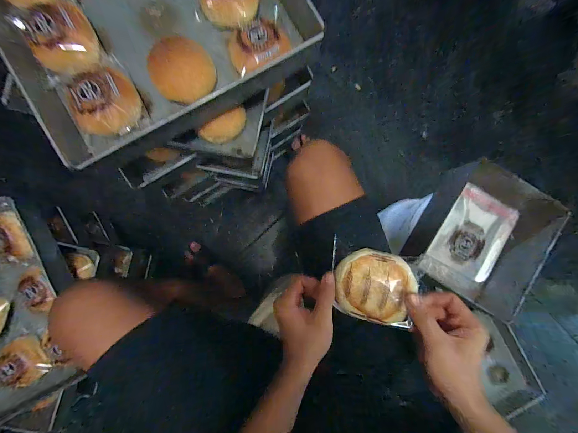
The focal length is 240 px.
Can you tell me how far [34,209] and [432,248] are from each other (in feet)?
2.924

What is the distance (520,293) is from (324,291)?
17.04 inches

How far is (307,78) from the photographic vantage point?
49.2 cm

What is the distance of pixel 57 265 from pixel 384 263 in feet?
2.161

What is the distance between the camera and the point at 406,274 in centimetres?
30.9

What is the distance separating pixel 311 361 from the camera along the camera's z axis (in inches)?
12.63

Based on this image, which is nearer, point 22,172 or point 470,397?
point 470,397

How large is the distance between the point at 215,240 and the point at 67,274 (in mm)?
401

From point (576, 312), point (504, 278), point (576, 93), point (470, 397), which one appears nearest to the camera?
point (470, 397)

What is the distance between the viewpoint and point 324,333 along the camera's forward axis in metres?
0.315

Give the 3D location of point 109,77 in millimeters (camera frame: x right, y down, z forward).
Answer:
(-261, -203, 356)

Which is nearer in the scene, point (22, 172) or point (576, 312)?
point (576, 312)

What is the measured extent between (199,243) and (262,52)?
65.2cm

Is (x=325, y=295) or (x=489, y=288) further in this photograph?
(x=489, y=288)

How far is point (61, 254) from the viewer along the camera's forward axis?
53.8cm

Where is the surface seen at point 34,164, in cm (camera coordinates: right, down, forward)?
(-57.4, -11.8, 55.1)

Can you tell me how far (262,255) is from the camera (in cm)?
91.4

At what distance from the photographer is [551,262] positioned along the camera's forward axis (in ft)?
1.477

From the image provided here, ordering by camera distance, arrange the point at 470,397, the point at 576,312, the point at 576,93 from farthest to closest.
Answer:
the point at 576,312, the point at 576,93, the point at 470,397

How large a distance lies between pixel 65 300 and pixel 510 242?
1.004 meters

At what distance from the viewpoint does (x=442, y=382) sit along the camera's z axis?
11.05 inches

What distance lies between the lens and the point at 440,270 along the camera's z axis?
55.6 cm

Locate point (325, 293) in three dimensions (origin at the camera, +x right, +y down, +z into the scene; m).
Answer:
(0.049, 0.102, 0.322)
